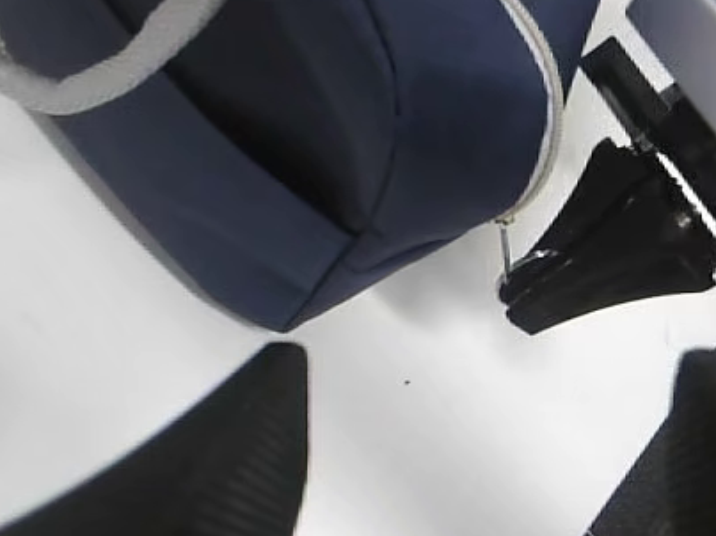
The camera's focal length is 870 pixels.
- What's the remaining forward stroke to the bag at pixel (322,70)?
[1] 99 millimetres
[2] 157 millimetres
- [1]
- Is the robot's tool lined up with the bag at pixel (322,70), allowing 20 millimetres of error?
[1] Yes
[2] No
- [2]
